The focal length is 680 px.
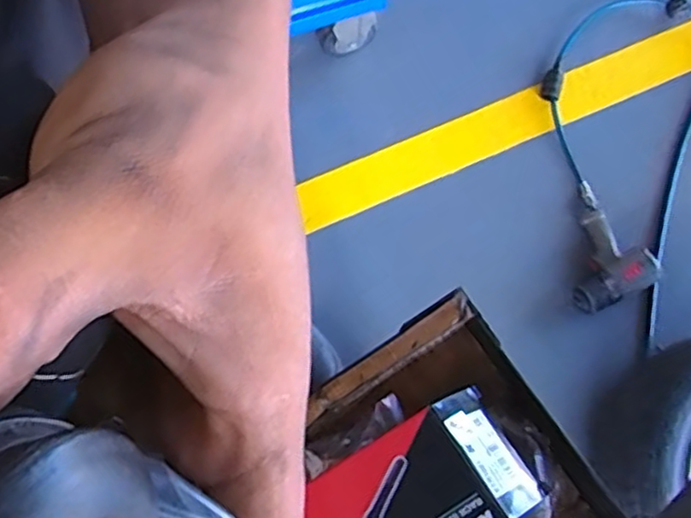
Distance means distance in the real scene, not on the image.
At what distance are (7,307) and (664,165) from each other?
1.441 m

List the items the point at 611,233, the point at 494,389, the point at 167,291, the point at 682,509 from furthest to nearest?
the point at 611,233 → the point at 494,389 → the point at 682,509 → the point at 167,291

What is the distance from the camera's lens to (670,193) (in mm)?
1333

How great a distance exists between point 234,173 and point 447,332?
0.340m

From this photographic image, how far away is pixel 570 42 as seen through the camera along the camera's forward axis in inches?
55.67

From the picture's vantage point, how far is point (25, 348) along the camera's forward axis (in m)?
0.097

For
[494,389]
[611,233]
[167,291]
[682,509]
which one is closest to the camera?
[167,291]

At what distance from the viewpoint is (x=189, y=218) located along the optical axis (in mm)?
124

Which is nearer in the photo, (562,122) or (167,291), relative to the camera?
(167,291)

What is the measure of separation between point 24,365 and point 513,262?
50.87 inches

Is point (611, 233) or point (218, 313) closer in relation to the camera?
point (218, 313)

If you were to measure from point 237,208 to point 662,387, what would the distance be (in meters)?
1.098

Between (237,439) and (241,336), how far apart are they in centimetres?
2.2

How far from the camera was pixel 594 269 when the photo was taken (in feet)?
4.158

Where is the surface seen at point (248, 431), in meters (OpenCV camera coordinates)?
(-0.019, 0.034, 0.134)

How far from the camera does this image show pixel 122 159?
0.117 metres

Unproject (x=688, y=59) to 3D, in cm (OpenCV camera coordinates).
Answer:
(68.8, -40.1, 138.8)

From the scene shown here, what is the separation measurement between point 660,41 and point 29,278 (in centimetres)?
154.5

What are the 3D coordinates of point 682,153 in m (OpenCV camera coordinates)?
(0.671, -0.210, 1.370)

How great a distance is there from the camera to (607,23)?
140.9 centimetres

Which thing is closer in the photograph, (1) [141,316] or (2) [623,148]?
(1) [141,316]

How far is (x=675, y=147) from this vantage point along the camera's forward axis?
4.494ft

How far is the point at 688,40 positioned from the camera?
139.9 centimetres
